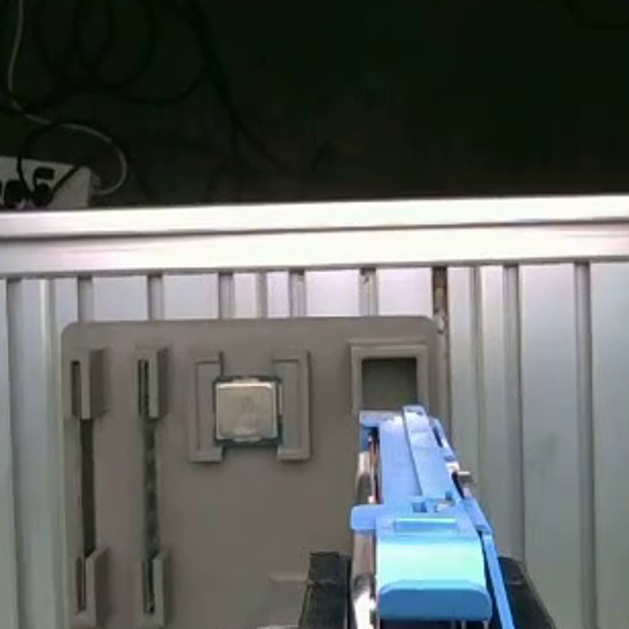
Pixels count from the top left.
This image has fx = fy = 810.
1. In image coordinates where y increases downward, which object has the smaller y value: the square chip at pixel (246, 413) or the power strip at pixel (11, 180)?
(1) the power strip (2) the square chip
(1) the power strip
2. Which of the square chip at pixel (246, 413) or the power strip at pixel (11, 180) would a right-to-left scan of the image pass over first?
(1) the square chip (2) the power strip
(1) the square chip
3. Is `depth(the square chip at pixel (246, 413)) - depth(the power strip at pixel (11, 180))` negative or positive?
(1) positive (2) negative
(2) negative
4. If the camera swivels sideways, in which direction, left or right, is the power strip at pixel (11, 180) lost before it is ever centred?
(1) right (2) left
(1) right
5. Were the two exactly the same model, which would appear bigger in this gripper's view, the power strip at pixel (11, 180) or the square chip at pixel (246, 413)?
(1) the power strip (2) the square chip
(2) the square chip
